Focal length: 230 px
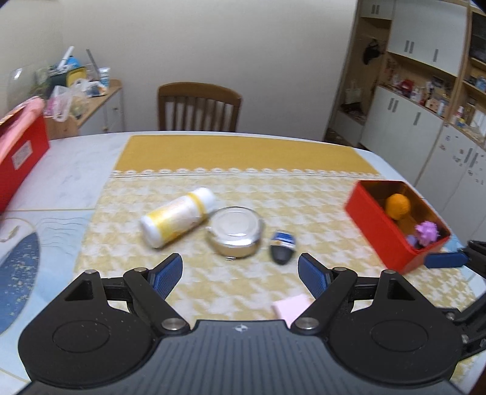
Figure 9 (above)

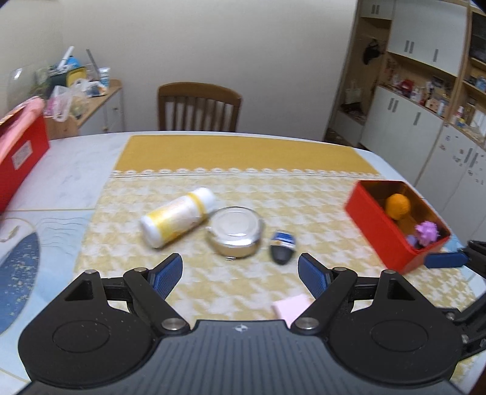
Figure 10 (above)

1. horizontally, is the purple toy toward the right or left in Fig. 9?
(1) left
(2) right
(2) right
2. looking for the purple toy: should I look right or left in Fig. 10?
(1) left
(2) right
(2) right
